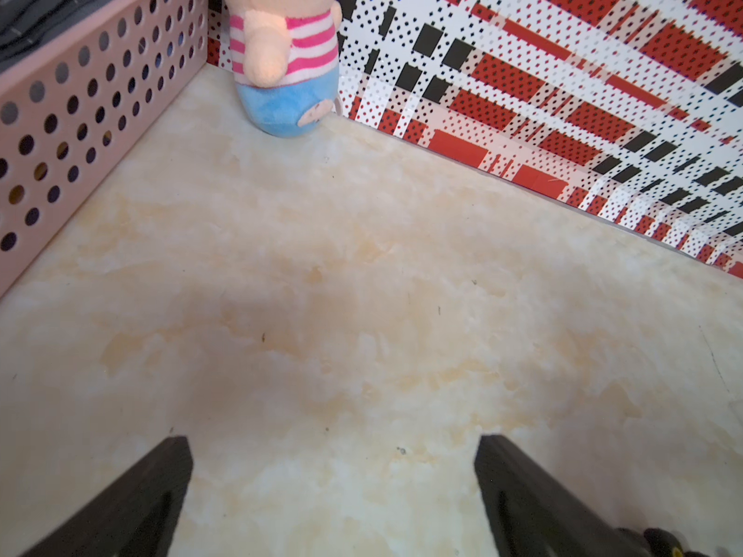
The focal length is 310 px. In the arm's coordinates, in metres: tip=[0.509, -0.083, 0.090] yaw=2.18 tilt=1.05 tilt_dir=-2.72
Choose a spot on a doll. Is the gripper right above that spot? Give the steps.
Doll: pixel (283, 33)
Going straight down, the gripper lands at: (283, 461)
Gap right in the picture ≈ -0.032 m
Gap up in the picture ≈ 0.210 m
Picture right, in the arm's axes = (cos(yaw), sin(yaw)) = (cos(2.18), sin(2.18)) = (-0.572, 0.820)
Picture up, in the arm's axes = (-sin(yaw), cos(yaw)) = (-0.820, -0.572)
Move = gap right · picture right + gap up · picture up = -0.032 · (-0.572, 0.820) + 0.210 · (-0.820, -0.572) = (-0.154, -0.146) m
Goal = tip + move = (0.509, -0.083) + (-0.154, -0.146) = (0.355, -0.229) m
Distance to move = √((-0.154)² + (-0.146)²) = 0.212 m
Lined up (within 0.02 m)? 0.212 ≥ 0.02, so no
